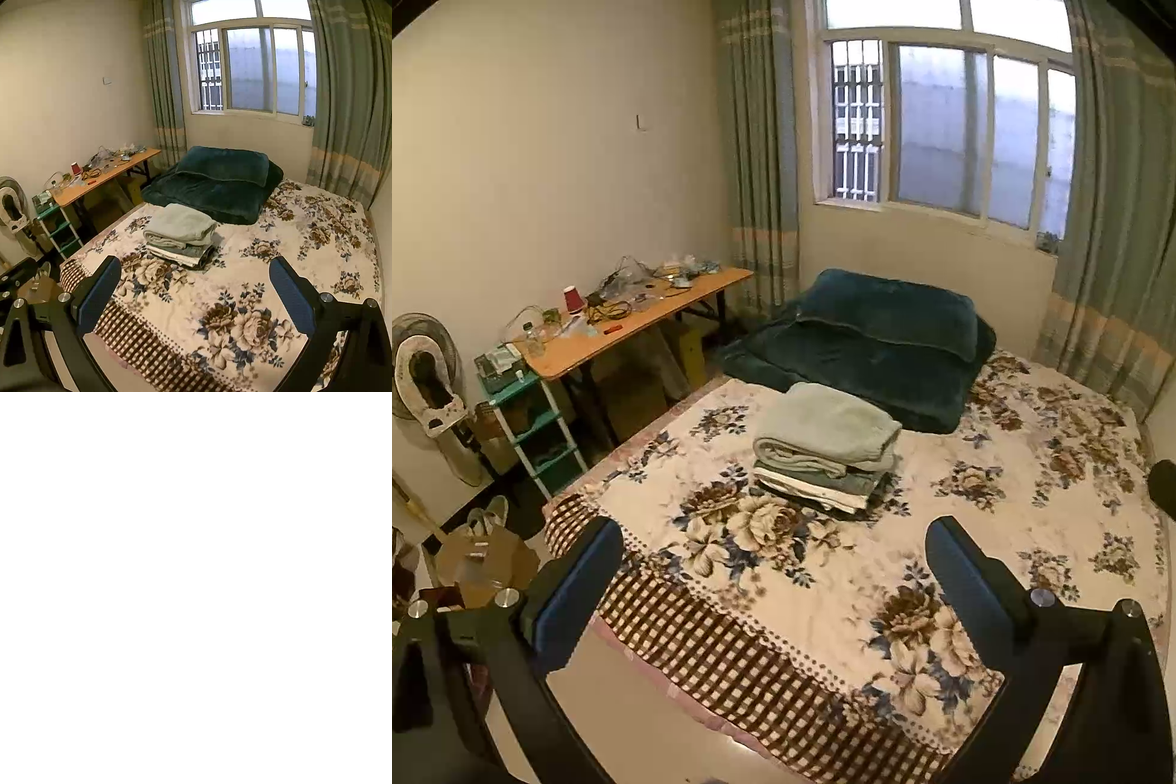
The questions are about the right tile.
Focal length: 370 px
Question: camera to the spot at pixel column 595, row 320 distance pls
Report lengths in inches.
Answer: about 59.2 inches

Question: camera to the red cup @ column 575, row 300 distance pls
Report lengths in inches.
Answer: about 60.6 inches

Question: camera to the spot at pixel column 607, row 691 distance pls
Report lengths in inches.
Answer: about 29.3 inches

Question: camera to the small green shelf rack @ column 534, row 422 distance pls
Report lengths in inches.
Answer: about 50.9 inches

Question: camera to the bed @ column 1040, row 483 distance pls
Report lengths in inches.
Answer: about 38.2 inches

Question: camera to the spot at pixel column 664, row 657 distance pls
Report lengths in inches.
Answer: about 24.0 inches

